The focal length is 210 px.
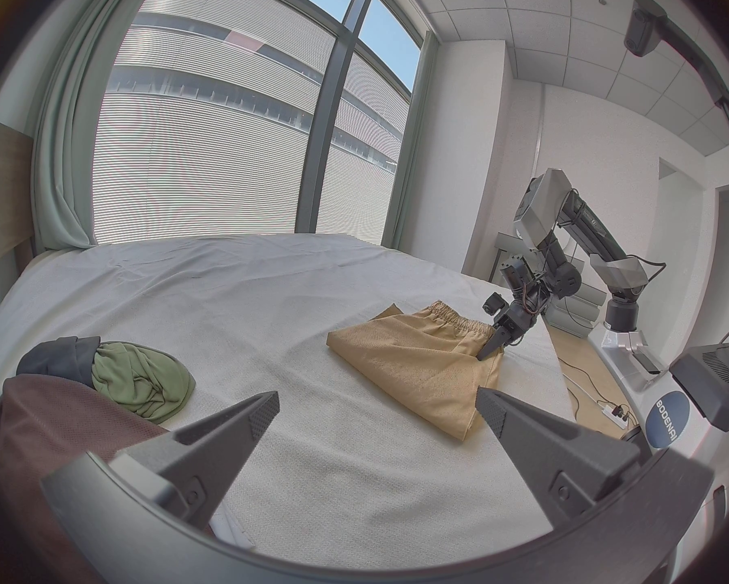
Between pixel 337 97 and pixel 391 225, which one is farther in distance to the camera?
pixel 391 225

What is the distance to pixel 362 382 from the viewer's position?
0.28 m

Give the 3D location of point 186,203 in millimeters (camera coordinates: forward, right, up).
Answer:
(827, -915, 446)

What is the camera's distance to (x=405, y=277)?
0.81 m

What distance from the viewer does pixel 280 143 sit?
3.654ft

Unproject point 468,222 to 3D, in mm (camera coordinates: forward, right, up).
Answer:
(1785, 973, 657)

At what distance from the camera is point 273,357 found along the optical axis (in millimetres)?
290

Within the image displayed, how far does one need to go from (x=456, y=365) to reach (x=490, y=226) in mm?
2447

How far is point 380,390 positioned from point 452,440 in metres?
0.12

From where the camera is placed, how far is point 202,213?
3.018ft

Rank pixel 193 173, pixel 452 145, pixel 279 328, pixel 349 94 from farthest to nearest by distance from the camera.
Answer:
pixel 452 145 > pixel 349 94 > pixel 193 173 > pixel 279 328

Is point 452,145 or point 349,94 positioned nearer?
point 349,94

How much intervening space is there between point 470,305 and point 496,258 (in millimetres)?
1953

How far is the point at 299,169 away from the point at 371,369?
1490 mm

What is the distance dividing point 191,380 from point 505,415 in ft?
1.01

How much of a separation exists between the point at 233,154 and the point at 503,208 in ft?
8.52

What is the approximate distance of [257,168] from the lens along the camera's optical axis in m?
1.07

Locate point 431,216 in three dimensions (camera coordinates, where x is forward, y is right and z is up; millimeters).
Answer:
(1946, 662, 744)

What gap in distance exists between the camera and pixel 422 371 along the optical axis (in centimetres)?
27.4

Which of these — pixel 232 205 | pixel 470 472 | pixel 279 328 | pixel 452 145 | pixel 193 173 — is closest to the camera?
pixel 470 472

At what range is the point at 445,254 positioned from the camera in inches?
77.39

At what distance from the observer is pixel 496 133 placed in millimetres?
1477

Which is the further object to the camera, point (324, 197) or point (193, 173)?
point (324, 197)
